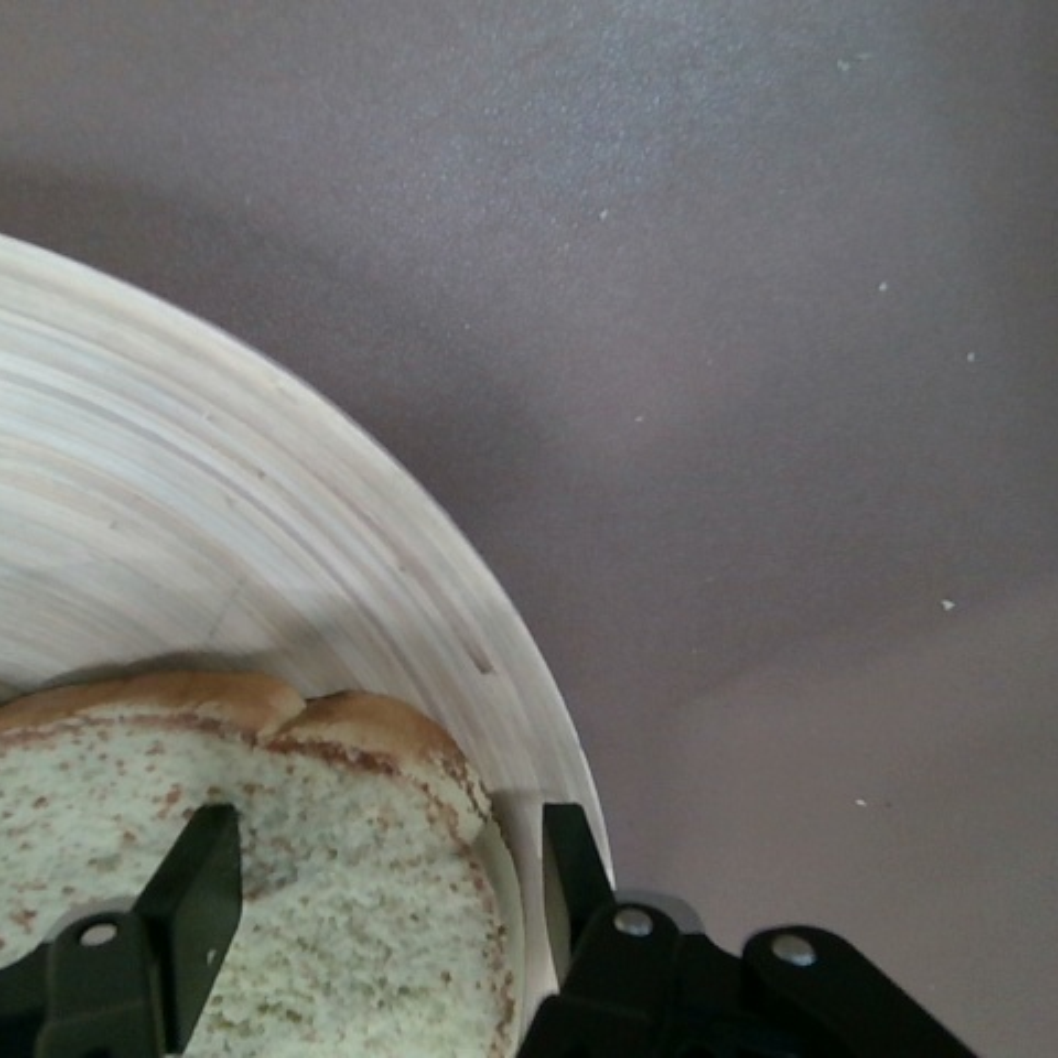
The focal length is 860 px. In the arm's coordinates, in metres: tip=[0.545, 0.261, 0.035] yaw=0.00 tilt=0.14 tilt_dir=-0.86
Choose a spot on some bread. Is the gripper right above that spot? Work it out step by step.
Bread: pixel (67, 860)
Spot straight below the gripper: (390, 842)
Gap right in the image ~ -0.057 m
Gap up in the image ~ 0.005 m, ignoring height (the point only appears below the landing spot because of the viewpoint)
Image right, in the arm's axes = (cos(yaw), sin(yaw)) = (cos(0.00), sin(0.00)) = (1.000, 0.000)
Image up, in the arm's axes = (-sin(yaw), cos(yaw)) = (0.000, 1.000)
Move = gap right * image right + gap up * image up = -0.057 * (1.000, 0.000) + 0.005 * (0.000, 1.000) = (-0.057, 0.005) m
Target = tip + move = (0.545, 0.261) + (-0.057, 0.005) = (0.488, 0.266) m
Distance to move = sqrt((-0.057)**2 + 0.005**2) = 0.057 m
Lined up (within 0.02 m)? 0.057 >= 0.02, so no
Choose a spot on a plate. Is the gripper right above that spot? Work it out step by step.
Plate: pixel (67, 441)
Spot straight below the gripper: (390, 842)
Gap right in the image ~ -0.052 m
Gap up in the image ~ 0.079 m
Image right, in the arm's axes = (cos(yaw), sin(yaw)) = (cos(0.00), sin(0.00)) = (1.000, 0.000)
Image up, in the arm's axes = (-sin(yaw), cos(yaw)) = (0.000, 1.000)
Move = gap right * image right + gap up * image up = -0.052 * (1.000, 0.000) + 0.079 * (0.000, 1.000) = (-0.052, 0.079) m
Target = tip + move = (0.545, 0.261) + (-0.052, 0.079) = (0.493, 0.340) m
Distance to move = sqrt((-0.052)**2 + 0.079**2) = 0.095 m
Lined up (within 0.02 m)? 0.095 >= 0.02, so no
